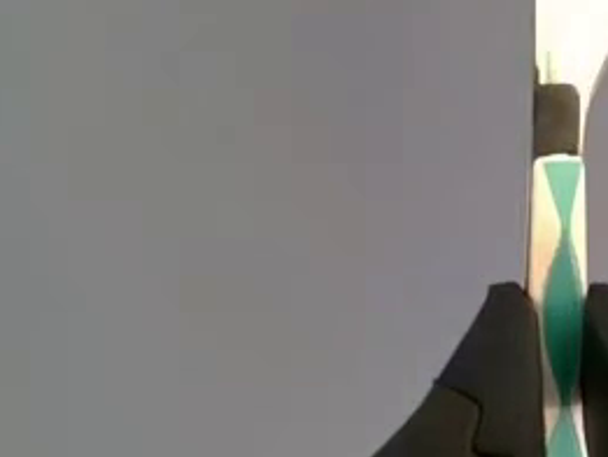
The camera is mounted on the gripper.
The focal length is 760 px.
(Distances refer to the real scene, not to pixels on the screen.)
d(the spot at pixel (x=306, y=220), the spot at pixel (x=511, y=257)) ... 0.062 m
d(the spot at pixel (x=280, y=215), the spot at pixel (x=455, y=12)) ... 0.075 m
d(the spot at pixel (x=336, y=341), the spot at pixel (x=488, y=192)) ... 0.064 m
the spot at pixel (x=455, y=12) camera range ... 0.200 m
